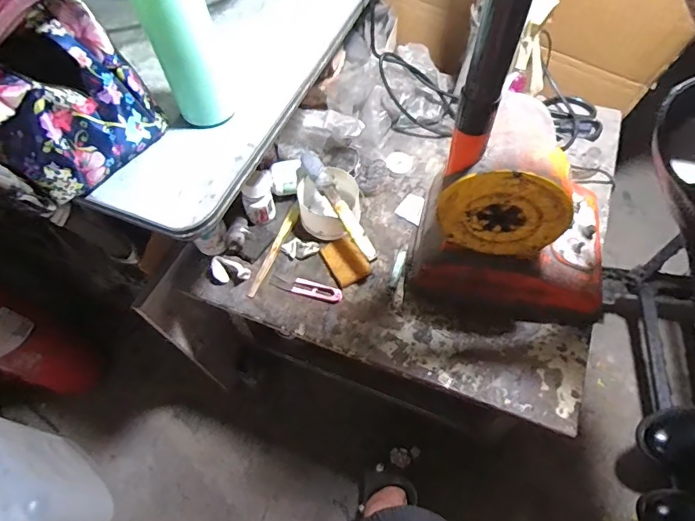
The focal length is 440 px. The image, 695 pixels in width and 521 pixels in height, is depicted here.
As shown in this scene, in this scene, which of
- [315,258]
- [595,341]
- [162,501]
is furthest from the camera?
[595,341]

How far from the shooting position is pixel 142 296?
0.60 m

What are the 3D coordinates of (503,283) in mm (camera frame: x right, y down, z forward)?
(190, 28, 535)

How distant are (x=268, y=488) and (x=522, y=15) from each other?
2.818ft

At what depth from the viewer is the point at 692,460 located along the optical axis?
0.68m

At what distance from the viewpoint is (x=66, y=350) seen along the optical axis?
0.82m

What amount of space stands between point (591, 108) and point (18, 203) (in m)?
0.82

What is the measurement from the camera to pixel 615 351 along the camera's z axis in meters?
0.93

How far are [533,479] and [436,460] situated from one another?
7.13 inches

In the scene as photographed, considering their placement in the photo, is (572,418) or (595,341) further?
(595,341)

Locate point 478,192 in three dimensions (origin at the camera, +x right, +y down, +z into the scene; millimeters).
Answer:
(130, -67, 436)

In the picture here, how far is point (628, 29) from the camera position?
802 millimetres

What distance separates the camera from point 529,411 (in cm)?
52.1

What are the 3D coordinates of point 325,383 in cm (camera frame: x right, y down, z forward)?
(-4.3, 24.7, 87.9)

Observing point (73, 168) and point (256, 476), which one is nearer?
point (73, 168)

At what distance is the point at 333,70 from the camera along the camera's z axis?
65.6cm

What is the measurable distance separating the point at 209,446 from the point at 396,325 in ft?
1.80

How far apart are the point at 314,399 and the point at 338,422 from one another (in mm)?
65

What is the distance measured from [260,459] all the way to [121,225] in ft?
1.79

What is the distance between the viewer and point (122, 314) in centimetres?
85.9

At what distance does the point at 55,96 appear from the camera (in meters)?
0.40

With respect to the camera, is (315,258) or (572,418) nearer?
(572,418)

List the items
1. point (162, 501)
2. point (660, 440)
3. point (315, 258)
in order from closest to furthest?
point (315, 258), point (660, 440), point (162, 501)
